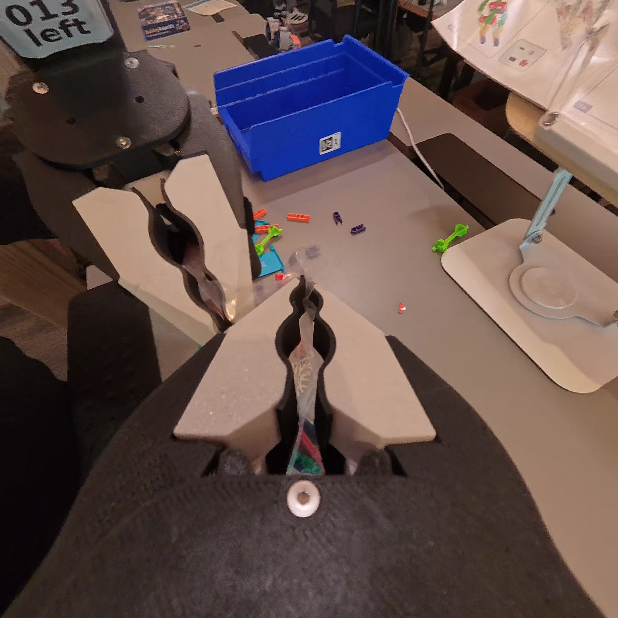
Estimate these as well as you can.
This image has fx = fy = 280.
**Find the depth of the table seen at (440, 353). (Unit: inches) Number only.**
13

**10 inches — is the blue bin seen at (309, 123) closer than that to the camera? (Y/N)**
N.

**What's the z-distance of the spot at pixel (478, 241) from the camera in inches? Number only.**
16

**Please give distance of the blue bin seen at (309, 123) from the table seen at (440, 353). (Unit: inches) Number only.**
16

